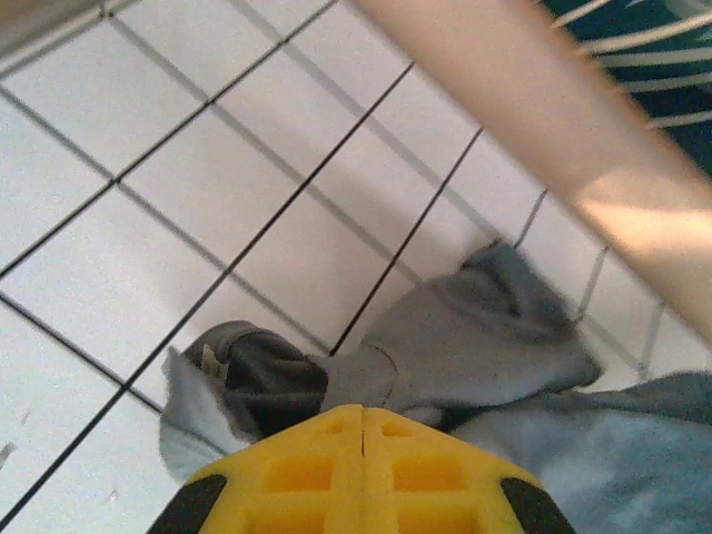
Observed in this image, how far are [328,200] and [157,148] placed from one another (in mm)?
137

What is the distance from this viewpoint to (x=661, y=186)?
17.24 inches

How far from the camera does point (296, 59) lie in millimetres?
399

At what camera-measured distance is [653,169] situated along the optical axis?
43.0 cm

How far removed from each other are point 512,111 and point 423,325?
10.12 inches

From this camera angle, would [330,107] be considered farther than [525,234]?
No

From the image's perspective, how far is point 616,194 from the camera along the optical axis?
465 mm

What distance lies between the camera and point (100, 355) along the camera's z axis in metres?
0.274

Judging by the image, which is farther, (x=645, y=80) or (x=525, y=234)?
(x=525, y=234)

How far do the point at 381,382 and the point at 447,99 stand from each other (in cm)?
31.9

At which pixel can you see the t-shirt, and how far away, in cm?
(478,335), 36.6 cm

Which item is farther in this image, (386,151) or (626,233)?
(626,233)

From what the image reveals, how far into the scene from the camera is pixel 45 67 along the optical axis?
308 millimetres

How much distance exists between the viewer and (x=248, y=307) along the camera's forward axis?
319mm

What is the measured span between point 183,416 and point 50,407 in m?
0.139

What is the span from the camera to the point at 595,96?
1.341 ft

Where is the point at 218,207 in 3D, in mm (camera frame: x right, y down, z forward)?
(-102, -47, 331)

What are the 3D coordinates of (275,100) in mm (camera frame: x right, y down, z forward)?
(-68, -145, 377)
